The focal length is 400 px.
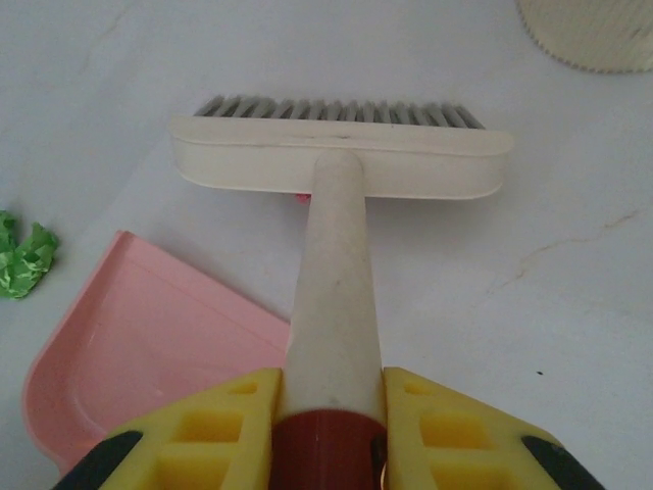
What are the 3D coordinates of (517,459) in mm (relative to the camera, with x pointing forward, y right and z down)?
(61, 30, 33)

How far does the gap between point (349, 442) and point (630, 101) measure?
25.8cm

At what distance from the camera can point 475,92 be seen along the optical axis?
0.249 metres

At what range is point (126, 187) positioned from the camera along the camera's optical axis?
0.978 feet

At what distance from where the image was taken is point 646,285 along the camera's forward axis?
205 millimetres

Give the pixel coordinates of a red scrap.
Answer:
[302,197]

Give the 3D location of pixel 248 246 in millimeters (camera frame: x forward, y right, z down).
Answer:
(264, -50, 1)

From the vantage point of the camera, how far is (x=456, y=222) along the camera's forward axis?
0.235 meters

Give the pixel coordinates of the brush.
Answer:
(341,163)

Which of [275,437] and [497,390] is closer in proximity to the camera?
[275,437]

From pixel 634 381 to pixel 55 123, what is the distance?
43.4cm

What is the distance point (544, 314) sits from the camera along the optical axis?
0.701ft

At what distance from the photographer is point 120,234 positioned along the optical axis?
27.0cm

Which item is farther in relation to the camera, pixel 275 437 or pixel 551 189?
pixel 551 189

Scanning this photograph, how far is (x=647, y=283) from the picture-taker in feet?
0.673

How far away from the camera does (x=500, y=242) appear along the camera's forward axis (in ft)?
0.744

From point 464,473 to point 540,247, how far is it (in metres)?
0.190

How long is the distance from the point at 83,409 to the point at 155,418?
0.245m

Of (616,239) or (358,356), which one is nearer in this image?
(358,356)
